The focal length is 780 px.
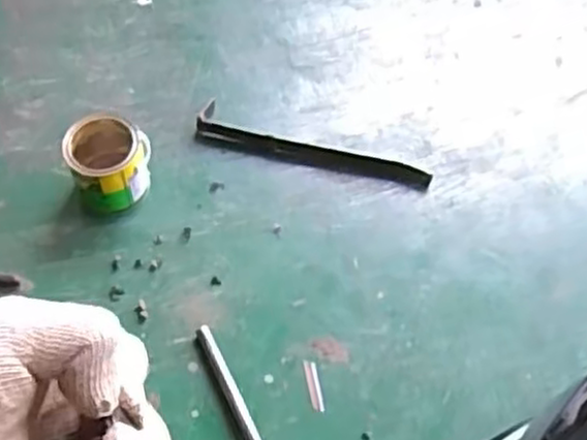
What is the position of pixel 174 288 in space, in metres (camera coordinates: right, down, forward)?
(-0.240, 0.139, 1.550)

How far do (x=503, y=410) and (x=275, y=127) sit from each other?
775 mm

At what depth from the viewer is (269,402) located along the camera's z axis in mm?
1454

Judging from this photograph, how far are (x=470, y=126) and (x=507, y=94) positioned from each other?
13.8cm

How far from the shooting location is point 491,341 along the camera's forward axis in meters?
1.534

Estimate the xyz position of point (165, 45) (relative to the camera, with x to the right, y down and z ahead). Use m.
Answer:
(-0.315, -0.431, 1.892)

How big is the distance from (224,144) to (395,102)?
1.335ft

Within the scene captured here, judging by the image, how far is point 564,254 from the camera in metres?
1.641

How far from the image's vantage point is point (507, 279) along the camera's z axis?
5.244 ft

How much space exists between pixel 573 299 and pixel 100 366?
1.417 metres

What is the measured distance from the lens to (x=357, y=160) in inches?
68.12

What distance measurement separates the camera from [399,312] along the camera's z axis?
5.143ft

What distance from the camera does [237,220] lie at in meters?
1.652

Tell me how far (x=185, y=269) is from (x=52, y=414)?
1.265 metres

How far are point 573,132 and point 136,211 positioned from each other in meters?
1.006

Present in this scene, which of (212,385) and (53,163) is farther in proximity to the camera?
(53,163)

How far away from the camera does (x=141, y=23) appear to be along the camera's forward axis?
6.275ft

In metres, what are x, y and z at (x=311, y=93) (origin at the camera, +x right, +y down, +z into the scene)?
(0.042, -0.298, 1.837)

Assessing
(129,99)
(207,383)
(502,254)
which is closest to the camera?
(207,383)

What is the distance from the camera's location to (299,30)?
193.5cm

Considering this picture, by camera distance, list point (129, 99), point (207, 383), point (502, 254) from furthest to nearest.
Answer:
point (129, 99), point (502, 254), point (207, 383)

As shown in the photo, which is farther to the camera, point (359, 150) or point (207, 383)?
point (359, 150)
